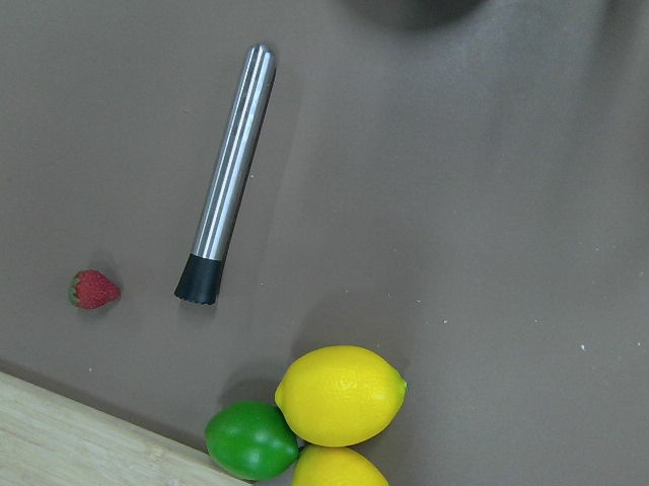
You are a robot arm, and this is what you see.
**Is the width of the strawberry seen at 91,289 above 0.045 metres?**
No.

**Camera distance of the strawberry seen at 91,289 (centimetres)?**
37.6

